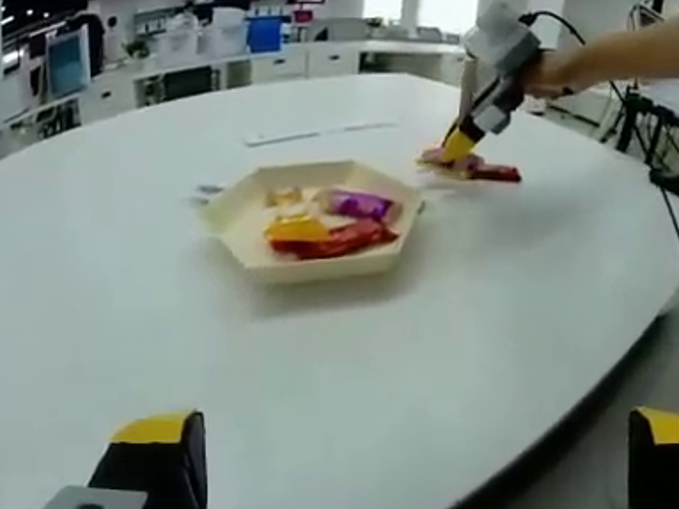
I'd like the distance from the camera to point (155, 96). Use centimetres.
266.1 centimetres
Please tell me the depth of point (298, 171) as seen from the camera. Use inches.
16.8 inches
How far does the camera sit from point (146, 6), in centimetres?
523.0 centimetres
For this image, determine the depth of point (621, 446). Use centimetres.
17.0 centimetres
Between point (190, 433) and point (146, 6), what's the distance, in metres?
7.897 metres
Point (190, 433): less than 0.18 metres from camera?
Yes
